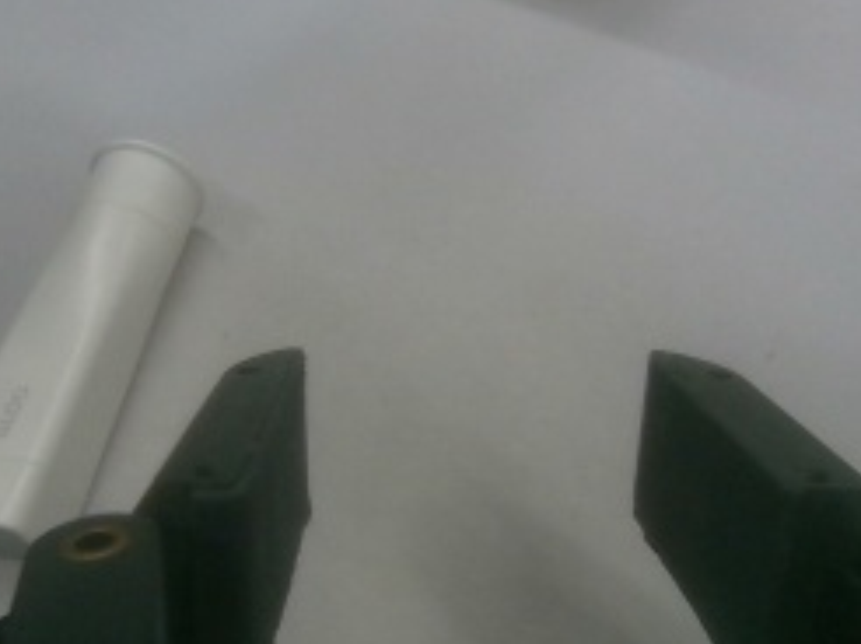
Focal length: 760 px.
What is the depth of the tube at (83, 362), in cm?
14.7
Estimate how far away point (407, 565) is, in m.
0.13
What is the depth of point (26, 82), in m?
0.23
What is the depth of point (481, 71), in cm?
21.6
